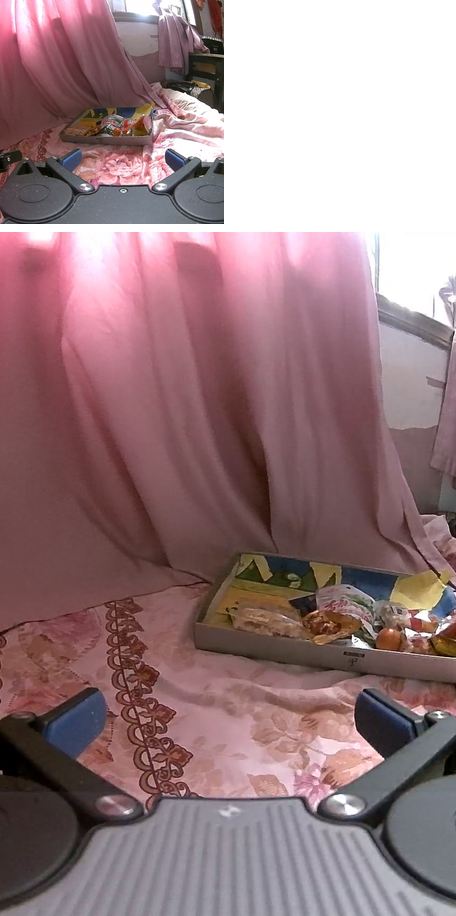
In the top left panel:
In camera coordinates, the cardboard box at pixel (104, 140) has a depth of 42.1cm.
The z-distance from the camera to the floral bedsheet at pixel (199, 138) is 35.7cm.
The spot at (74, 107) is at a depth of 69.3cm.
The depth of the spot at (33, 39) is 47.5cm.
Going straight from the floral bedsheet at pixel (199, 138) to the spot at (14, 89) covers 89.1cm.
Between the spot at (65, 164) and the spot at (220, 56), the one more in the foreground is the spot at (65, 164).
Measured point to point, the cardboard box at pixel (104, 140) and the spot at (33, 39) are 59.3cm apart.
